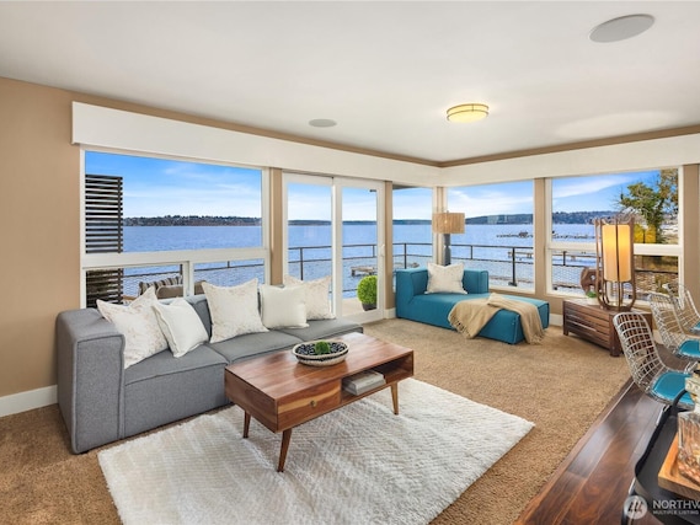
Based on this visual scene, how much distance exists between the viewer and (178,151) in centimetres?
370

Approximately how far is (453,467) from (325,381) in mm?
859

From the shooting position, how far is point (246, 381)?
2.35m

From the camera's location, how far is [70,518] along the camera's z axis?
1850 mm

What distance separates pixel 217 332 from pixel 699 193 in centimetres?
533

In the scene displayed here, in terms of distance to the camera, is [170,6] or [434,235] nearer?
[170,6]

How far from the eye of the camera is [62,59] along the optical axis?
2.62 meters

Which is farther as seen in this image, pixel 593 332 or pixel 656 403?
pixel 593 332

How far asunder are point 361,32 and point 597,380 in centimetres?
345

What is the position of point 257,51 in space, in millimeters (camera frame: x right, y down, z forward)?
(-595, -1361, 2521)

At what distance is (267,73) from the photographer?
9.43 feet

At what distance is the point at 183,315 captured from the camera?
3.07 metres

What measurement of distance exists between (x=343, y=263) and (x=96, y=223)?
9.82ft

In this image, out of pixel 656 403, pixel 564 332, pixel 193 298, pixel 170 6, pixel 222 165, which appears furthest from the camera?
pixel 564 332

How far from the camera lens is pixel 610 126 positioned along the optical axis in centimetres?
440

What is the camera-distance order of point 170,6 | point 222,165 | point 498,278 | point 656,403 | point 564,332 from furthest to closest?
point 498,278 → point 564,332 → point 222,165 → point 656,403 → point 170,6

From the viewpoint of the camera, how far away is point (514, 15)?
7.04 feet

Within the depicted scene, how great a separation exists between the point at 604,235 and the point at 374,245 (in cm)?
286

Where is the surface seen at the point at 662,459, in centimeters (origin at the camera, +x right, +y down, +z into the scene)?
(103, 65, 131)

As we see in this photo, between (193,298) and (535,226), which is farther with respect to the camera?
(535,226)

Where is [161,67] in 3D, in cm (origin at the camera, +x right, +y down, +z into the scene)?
(-133, -138, 275)

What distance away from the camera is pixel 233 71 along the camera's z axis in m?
2.85

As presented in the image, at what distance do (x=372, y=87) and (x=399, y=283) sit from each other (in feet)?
11.0
